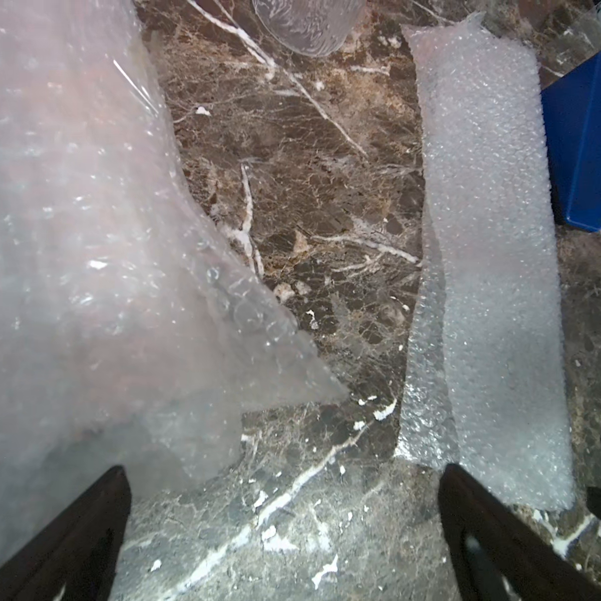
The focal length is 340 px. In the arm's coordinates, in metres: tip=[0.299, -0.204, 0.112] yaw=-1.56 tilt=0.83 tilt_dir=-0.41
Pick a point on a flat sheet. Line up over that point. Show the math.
Flat sheet: pixel (491, 285)
Going straight down, the gripper lands at: (209, 439)
Gap right in the image ≈ 0.237 m
Gap up in the image ≈ 0.106 m
Image right, in the arm's axes = (cos(yaw), sin(yaw)) = (cos(-1.56), sin(-1.56)) = (0.011, -1.000)
Image up, in the arm's axes = (-sin(yaw), cos(yaw)) = (1.000, 0.011)
Move = gap right * image right + gap up * image up = 0.237 * (0.011, -1.000) + 0.106 * (1.000, 0.011) = (0.109, -0.236) m
New position = tip + move = (0.299, -0.204) + (0.109, -0.236) = (0.408, -0.440) m
Distance to move = sqrt(0.109^2 + (-0.236)^2) = 0.260 m
Lined up already (within 0.02 m)? 0.260 >= 0.02, so no
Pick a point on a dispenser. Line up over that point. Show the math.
Dispenser: pixel (591, 140)
Going straight down, the gripper lands at: (209, 439)
Gap right in the image ≈ 0.355 m
Gap up in the image ≈ 0.247 m
Image right, in the arm's axes = (cos(yaw), sin(yaw)) = (cos(-1.56), sin(-1.56)) = (0.011, -1.000)
Image up, in the arm's axes = (-sin(yaw), cos(yaw)) = (1.000, 0.011)
Move = gap right * image right + gap up * image up = 0.355 * (0.011, -1.000) + 0.247 * (1.000, 0.011) = (0.251, -0.352) m
New position = tip + move = (0.299, -0.204) + (0.251, -0.352) = (0.550, -0.556) m
Distance to move = sqrt(0.251^2 + (-0.352)^2) = 0.432 m
Lined up already (within 0.02 m)? 0.432 >= 0.02, so no
